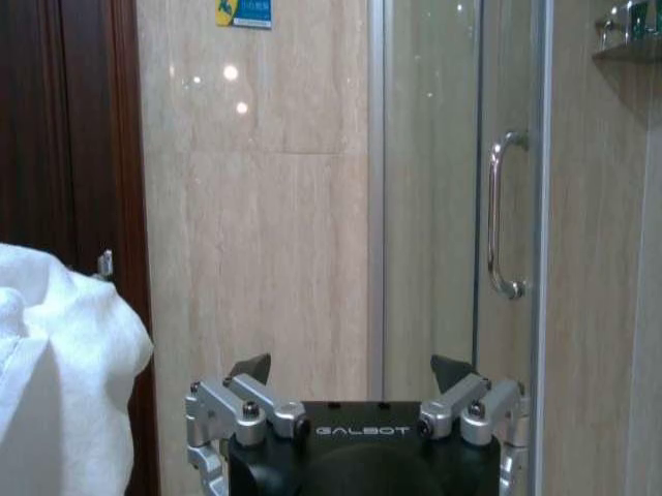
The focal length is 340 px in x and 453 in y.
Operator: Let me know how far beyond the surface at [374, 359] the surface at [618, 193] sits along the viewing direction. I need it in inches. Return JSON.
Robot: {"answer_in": 6.0}
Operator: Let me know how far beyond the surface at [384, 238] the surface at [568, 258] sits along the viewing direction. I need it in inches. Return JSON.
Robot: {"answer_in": 6.0}
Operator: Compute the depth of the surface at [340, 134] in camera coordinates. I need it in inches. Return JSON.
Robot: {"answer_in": 31.2}
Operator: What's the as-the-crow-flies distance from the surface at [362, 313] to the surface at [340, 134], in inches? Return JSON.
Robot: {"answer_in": 12.9}
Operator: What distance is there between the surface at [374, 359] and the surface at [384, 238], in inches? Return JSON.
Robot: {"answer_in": 8.7}
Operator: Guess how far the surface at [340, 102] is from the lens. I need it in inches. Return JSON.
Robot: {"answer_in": 31.1}
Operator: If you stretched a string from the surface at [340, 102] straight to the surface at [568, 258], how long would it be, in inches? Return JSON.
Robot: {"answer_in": 28.3}
